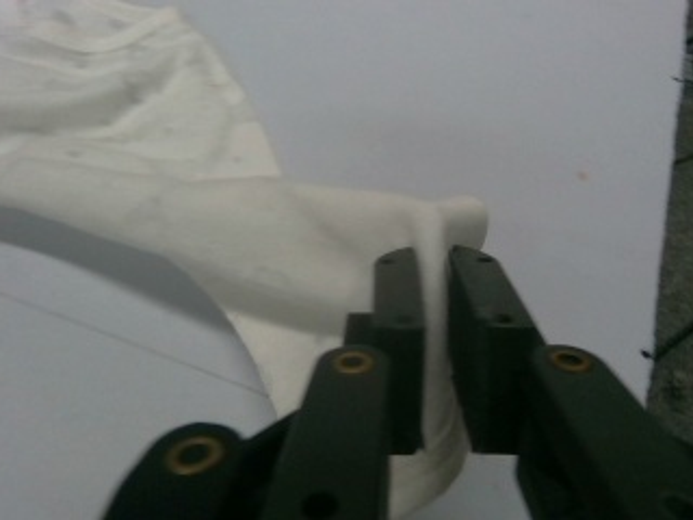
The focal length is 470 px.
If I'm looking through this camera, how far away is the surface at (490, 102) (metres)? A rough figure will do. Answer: 0.19 m.
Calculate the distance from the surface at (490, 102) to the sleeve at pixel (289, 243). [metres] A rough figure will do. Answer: 0.10 m.
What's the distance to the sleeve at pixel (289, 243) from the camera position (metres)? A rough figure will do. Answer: 0.17 m.
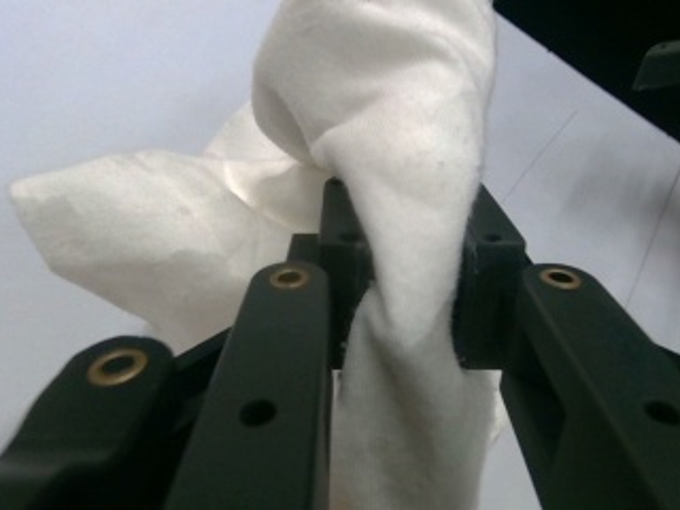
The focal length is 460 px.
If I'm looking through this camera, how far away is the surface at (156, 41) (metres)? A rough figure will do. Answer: 0.26 m.
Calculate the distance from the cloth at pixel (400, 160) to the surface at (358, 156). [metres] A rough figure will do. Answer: 0.01 m.
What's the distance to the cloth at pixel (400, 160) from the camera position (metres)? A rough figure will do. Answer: 0.09 m.
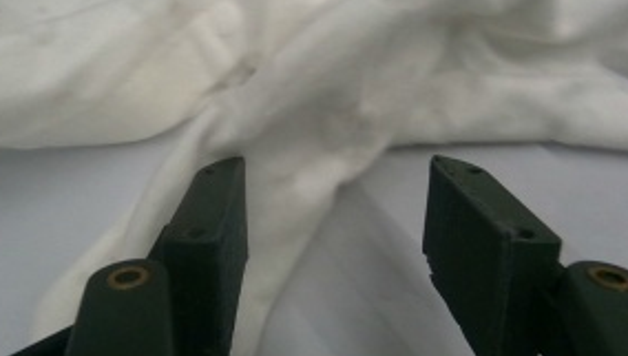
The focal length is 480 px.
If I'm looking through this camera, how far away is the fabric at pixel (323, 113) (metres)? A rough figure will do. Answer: 0.11 m.
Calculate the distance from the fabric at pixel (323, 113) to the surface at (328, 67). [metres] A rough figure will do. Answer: 0.01 m.
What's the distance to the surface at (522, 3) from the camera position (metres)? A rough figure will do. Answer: 0.13 m.
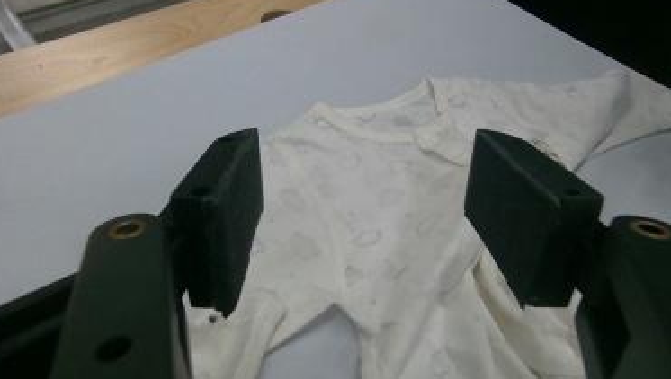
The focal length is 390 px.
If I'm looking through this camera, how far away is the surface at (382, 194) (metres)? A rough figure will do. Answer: 0.27 m.
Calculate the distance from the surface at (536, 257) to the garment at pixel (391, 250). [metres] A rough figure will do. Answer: 0.17 m.
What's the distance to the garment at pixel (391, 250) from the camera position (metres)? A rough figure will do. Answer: 0.25 m.
